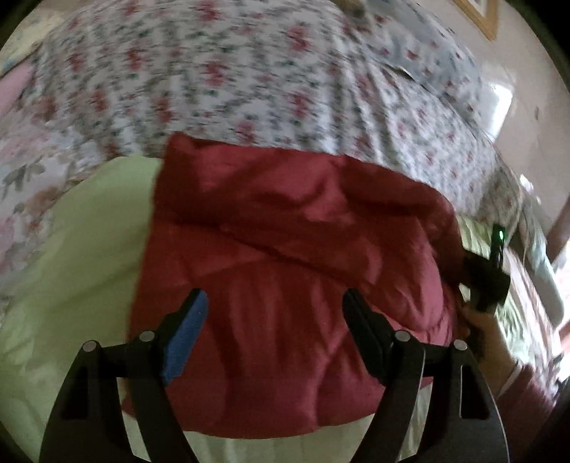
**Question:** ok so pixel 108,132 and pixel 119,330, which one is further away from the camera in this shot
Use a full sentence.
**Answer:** From the camera's viewpoint, the farther of pixel 108,132 and pixel 119,330 is pixel 108,132.

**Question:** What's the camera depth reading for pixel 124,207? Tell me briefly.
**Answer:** The picture puts pixel 124,207 at a depth of 27.5 centimeters.

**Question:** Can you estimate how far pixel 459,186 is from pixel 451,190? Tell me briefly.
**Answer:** The distance from pixel 451,190 to pixel 459,186 is 4.8 centimeters.

